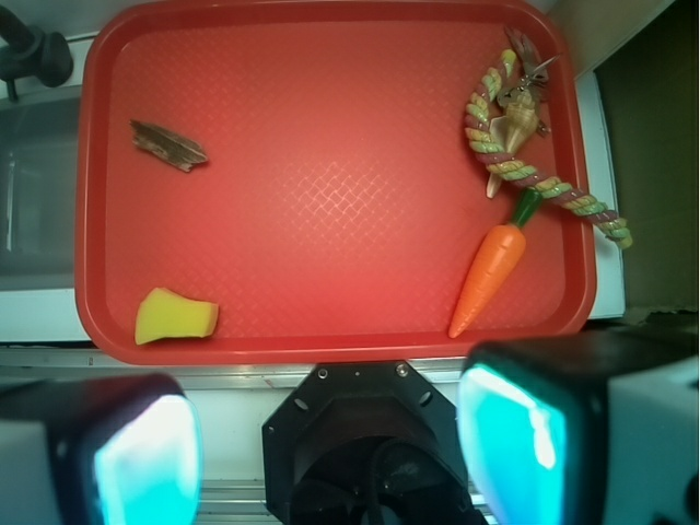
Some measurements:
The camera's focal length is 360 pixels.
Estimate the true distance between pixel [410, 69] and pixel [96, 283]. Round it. roughly 31 cm
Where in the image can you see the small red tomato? I can't see the small red tomato here.
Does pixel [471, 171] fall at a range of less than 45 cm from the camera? yes
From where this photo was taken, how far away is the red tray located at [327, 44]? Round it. roughly 30 cm
